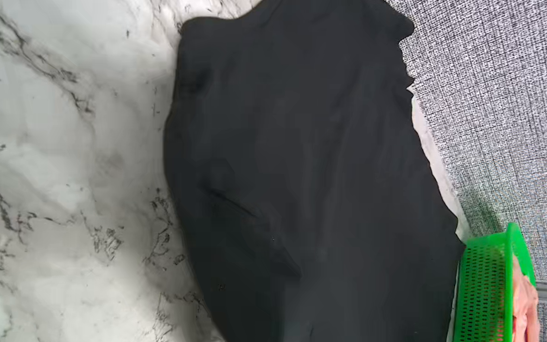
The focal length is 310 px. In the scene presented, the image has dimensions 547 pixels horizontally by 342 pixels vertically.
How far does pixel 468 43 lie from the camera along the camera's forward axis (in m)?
0.545

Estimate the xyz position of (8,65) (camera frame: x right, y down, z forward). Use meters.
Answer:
(-0.147, -0.054, 0.172)

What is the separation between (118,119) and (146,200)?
56 millimetres

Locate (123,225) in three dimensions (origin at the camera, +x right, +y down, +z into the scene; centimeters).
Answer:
(-10.2, 3.6, 20.7)

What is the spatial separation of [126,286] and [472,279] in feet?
2.256

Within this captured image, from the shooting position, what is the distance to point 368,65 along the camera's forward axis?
45.3 centimetres

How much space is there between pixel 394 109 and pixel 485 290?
0.398 meters

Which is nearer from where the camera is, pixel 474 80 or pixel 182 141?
pixel 182 141

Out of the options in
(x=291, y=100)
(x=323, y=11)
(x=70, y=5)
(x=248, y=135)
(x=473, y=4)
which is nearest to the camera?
(x=70, y=5)

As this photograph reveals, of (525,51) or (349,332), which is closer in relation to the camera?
(349,332)

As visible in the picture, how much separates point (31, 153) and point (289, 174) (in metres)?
0.194

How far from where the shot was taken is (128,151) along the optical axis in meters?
0.214

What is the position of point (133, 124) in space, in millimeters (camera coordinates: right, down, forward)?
(-99, -30, 219)

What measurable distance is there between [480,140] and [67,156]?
2.324ft

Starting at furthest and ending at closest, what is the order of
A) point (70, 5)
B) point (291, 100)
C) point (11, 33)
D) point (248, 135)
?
1. point (291, 100)
2. point (248, 135)
3. point (70, 5)
4. point (11, 33)

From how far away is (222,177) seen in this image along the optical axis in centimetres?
24.0

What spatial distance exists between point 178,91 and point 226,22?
0.084 m

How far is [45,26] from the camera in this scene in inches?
7.37

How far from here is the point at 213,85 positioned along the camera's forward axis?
25.4 cm

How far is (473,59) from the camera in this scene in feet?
1.825

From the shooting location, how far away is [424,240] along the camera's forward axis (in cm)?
53.1

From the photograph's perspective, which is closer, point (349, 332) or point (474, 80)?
point (349, 332)

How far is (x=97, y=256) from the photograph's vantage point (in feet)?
0.636
